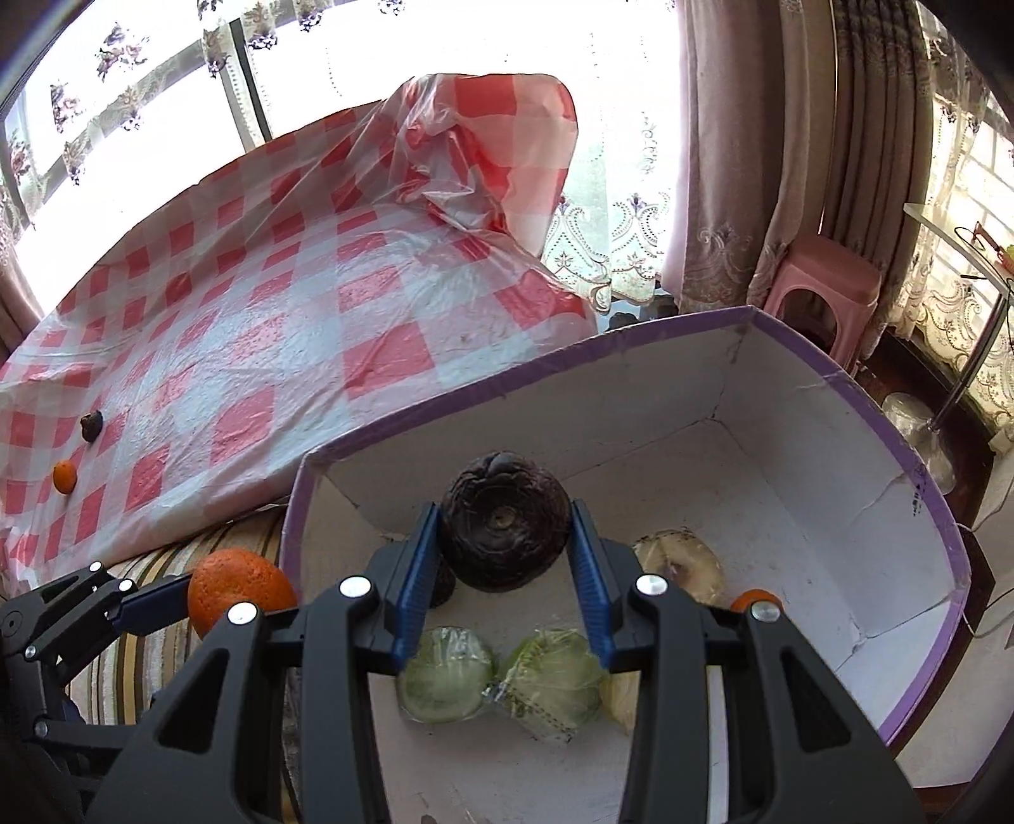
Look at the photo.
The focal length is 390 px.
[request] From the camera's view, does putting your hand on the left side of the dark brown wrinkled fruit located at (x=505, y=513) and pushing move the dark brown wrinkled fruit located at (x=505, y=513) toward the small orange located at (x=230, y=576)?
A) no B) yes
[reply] A) no
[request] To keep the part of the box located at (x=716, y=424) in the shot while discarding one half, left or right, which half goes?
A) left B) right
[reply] A) left
